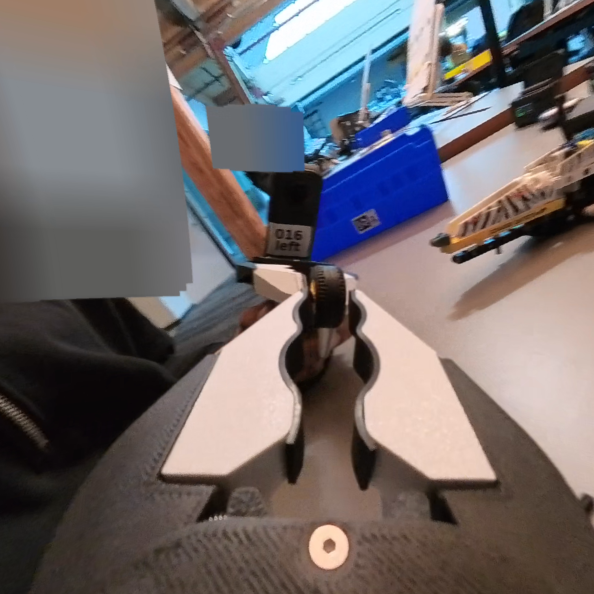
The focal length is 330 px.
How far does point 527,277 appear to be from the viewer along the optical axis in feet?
0.813

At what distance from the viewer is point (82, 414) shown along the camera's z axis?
0.221 m

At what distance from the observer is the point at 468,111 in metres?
1.005

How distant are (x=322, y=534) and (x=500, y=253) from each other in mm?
302

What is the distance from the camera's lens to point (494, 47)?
52.47 inches

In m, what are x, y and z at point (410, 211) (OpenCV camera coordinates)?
(0.188, -0.137, 0.524)

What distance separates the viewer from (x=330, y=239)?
0.578 metres

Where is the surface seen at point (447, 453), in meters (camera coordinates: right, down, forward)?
(0.031, 0.033, 0.062)

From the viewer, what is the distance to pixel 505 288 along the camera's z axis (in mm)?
251

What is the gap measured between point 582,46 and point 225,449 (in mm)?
4064

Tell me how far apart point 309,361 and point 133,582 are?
22.7 cm

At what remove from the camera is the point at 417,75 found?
1.190m

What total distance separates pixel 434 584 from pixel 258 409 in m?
0.047

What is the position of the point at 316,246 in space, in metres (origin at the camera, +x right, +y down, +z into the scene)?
(0.041, -0.086, 0.593)

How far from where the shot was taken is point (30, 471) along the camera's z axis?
18.1 cm

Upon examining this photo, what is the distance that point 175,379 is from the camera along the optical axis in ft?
0.992

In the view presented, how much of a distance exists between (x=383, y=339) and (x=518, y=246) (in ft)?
0.891
